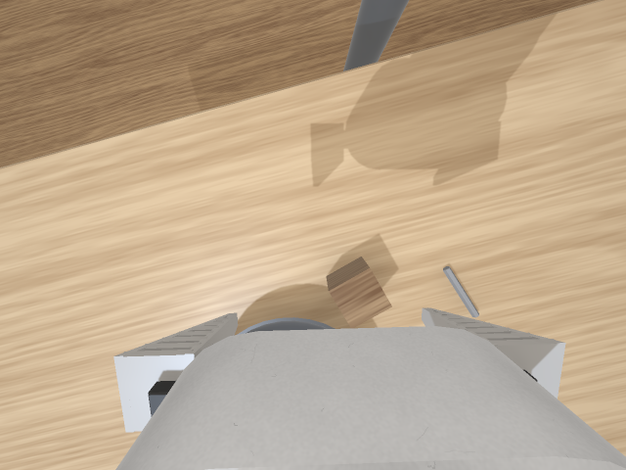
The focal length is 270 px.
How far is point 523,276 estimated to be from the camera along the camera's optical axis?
261mm

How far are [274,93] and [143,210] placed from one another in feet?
0.52

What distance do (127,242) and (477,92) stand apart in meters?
0.34

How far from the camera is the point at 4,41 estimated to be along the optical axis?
99.3 centimetres

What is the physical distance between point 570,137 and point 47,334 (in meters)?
0.53

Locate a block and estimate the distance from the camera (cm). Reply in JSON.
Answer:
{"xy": [357, 292], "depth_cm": 22.2}

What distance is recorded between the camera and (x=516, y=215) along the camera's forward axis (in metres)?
0.25

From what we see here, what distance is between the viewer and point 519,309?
26.6cm

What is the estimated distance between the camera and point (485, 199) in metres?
0.25

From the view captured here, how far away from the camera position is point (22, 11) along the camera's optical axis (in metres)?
0.98

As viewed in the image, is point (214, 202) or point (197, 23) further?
point (197, 23)

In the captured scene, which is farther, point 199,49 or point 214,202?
point 199,49

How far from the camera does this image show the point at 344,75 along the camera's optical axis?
231mm

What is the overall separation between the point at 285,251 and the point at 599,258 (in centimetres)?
29.8

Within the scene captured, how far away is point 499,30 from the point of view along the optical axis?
0.23 m

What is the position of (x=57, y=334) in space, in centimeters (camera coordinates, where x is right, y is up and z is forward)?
(-25.3, -9.8, 26.9)

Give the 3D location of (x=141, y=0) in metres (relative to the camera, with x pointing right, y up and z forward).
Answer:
(-0.614, 0.838, 0.972)

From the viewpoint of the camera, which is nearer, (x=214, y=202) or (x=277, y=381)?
(x=277, y=381)
